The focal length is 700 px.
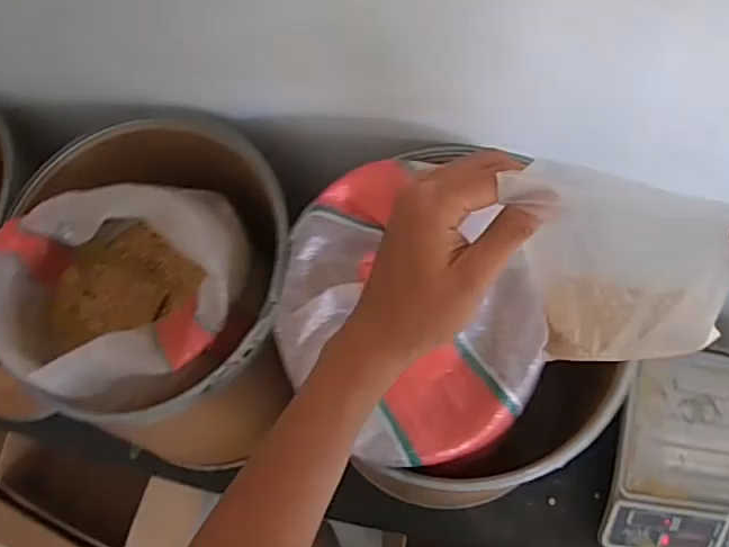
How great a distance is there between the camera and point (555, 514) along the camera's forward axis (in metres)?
1.02

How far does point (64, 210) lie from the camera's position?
74.8 cm

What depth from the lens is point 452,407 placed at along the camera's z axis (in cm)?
64.6

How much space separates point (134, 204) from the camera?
0.73 metres

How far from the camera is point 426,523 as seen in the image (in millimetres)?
1047

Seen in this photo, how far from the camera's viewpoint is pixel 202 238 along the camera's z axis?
2.348 ft

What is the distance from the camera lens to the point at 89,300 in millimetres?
882

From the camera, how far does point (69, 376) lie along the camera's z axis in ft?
2.25
